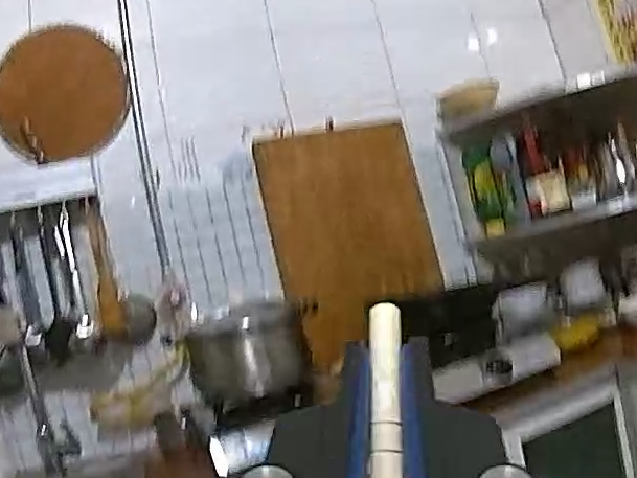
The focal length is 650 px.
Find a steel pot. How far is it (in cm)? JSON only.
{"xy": [248, 350], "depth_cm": 114.4}
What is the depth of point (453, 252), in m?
1.780
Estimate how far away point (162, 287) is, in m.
1.450
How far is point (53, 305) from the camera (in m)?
1.304
